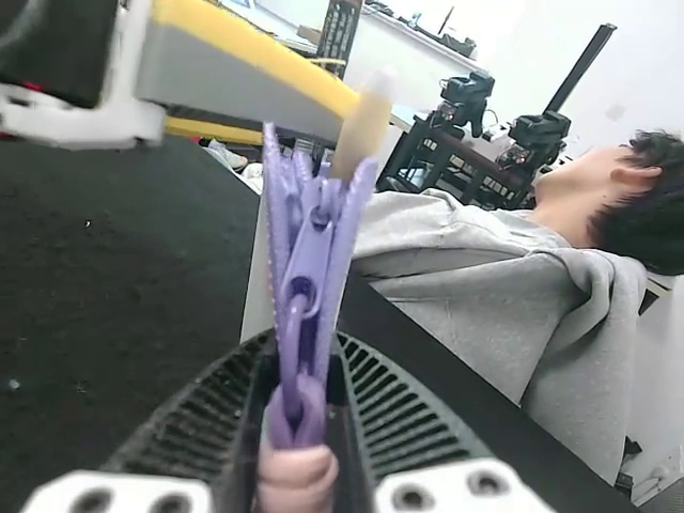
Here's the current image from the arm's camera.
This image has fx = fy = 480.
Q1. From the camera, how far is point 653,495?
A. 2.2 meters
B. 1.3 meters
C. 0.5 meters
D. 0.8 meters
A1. B. 1.3 meters

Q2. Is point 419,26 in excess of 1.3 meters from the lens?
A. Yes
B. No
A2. A. Yes

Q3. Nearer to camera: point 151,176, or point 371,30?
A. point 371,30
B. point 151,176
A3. B. point 151,176

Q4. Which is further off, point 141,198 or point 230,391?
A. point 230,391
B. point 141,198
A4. B. point 141,198

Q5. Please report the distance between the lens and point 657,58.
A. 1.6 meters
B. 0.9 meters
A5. A. 1.6 meters

